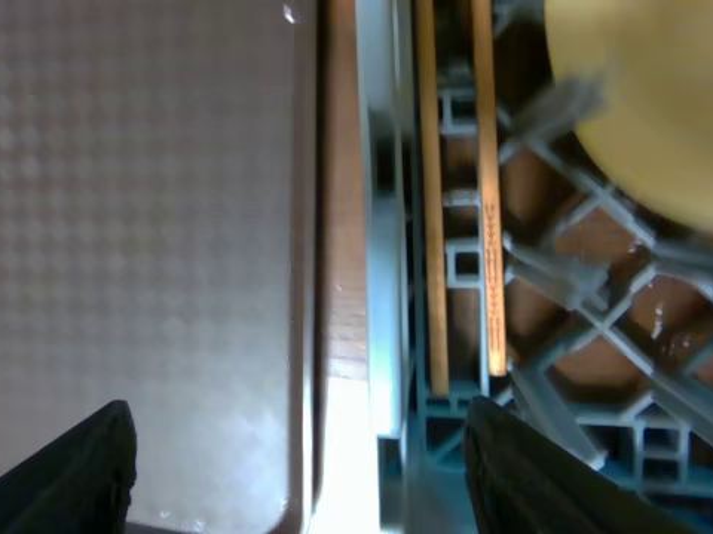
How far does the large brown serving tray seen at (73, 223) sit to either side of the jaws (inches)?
left by 4.7 inches
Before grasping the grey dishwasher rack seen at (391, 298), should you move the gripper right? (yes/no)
yes
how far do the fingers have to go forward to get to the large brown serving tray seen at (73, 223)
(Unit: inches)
6.9 inches
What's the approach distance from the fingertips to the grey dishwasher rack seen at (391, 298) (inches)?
1.7 inches
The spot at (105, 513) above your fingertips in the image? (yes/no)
no
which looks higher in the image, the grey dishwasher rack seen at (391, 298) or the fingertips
the grey dishwasher rack seen at (391, 298)
